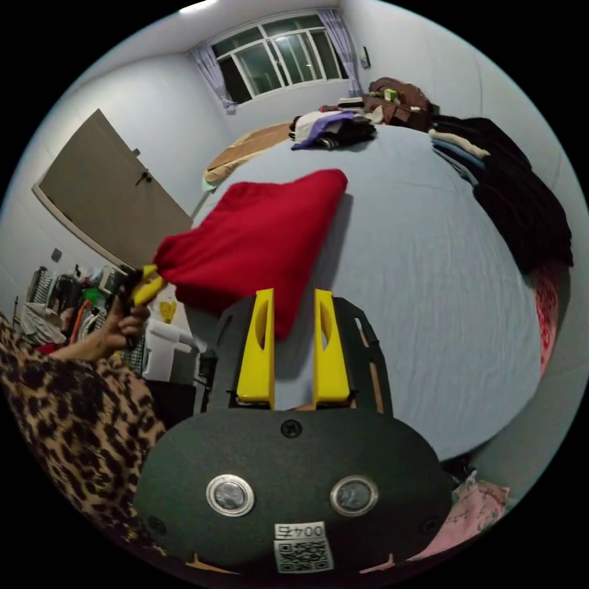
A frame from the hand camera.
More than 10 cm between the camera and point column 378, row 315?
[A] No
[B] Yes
[B] Yes
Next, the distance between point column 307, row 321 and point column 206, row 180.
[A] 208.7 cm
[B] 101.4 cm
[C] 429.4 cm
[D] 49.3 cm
[A] 208.7 cm
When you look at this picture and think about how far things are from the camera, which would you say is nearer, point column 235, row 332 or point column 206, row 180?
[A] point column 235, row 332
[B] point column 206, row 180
[A] point column 235, row 332
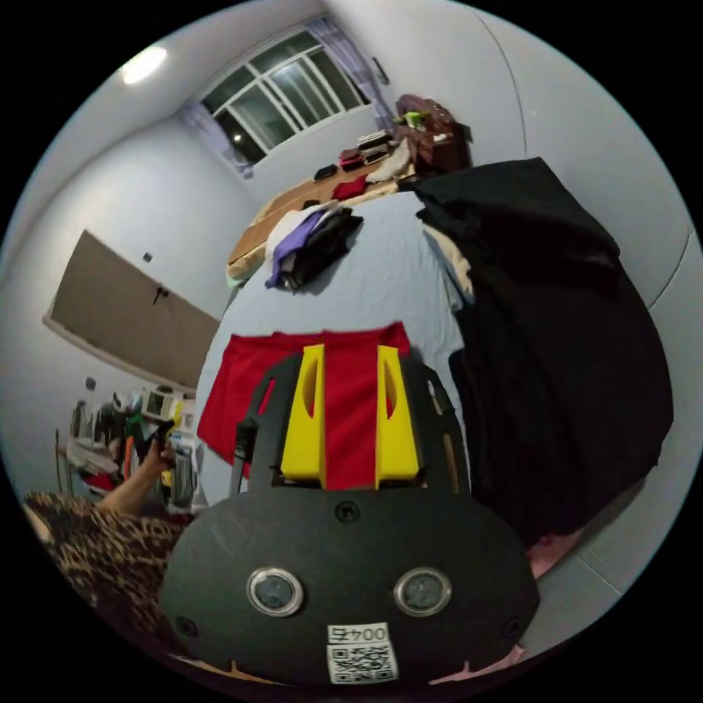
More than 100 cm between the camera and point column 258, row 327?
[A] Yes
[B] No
[B] No
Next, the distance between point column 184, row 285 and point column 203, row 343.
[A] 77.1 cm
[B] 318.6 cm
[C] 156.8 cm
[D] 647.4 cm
[A] 77.1 cm
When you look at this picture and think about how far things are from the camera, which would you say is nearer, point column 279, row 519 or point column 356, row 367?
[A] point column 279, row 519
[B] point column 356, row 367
[A] point column 279, row 519
